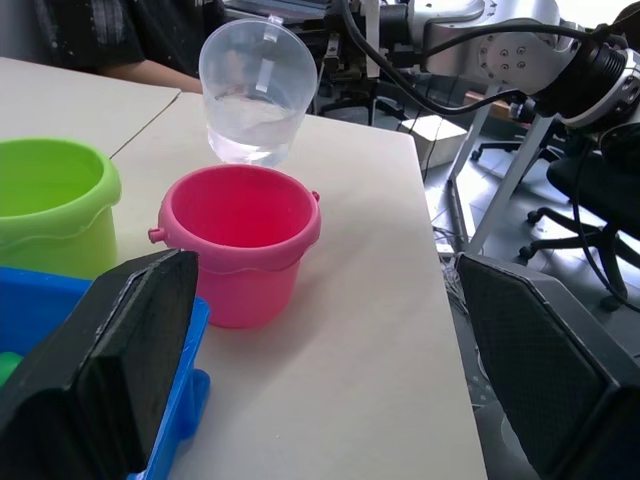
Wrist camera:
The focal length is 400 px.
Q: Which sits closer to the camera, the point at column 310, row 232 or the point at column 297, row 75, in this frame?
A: Out of the point at column 310, row 232 and the point at column 297, row 75, closest to the camera is the point at column 310, row 232.
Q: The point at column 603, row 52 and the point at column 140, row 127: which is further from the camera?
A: In terms of distance to the camera, between the point at column 603, row 52 and the point at column 140, row 127 the larger belongs to the point at column 140, row 127.
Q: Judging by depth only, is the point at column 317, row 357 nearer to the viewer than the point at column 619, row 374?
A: No
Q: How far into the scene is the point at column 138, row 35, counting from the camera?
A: From the lens, the point at column 138, row 35 is about 819 millimeters away.
